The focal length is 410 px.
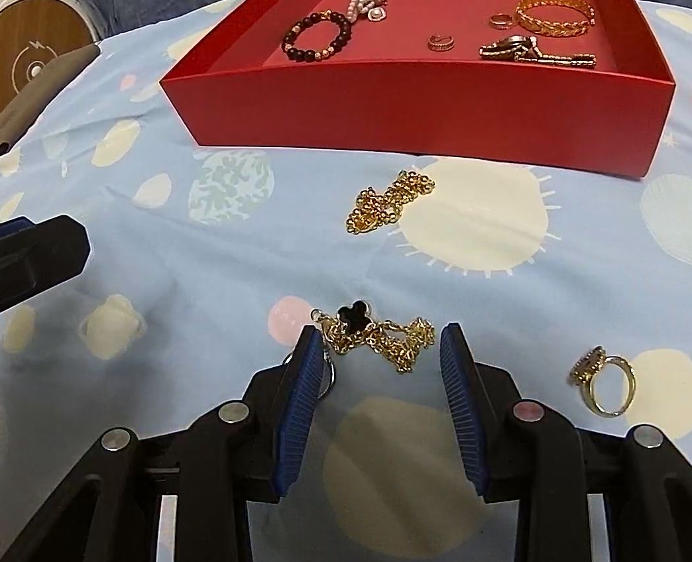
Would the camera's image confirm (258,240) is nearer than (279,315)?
No

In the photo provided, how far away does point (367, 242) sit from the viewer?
0.159 m

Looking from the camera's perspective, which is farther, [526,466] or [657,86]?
[657,86]

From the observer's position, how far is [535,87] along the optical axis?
0.121 meters

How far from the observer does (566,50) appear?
187 mm

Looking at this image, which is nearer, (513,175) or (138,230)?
(513,175)

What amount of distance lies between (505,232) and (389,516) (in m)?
0.108

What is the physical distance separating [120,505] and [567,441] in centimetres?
8.3

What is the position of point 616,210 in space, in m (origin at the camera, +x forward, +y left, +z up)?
(0.136, -0.108, 0.025)

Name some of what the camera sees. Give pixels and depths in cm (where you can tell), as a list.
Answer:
- black clover (377, 335): 13.8 cm
- red box (433, 110): 14.8 cm
- dark bead bracelet (317, 37)
- gold bangle (556, 14)
- gold chain (390, 201)
- gold ring (606, 378)

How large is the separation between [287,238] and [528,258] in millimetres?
97

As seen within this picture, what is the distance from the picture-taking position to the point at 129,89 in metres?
0.300

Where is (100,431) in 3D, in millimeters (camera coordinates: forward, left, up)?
(144, 106, -68)

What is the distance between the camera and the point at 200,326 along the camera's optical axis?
0.159 m

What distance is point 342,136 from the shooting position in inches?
7.02

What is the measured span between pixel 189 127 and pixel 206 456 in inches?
7.62

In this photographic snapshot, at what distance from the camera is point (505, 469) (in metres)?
0.068

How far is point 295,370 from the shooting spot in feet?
0.329
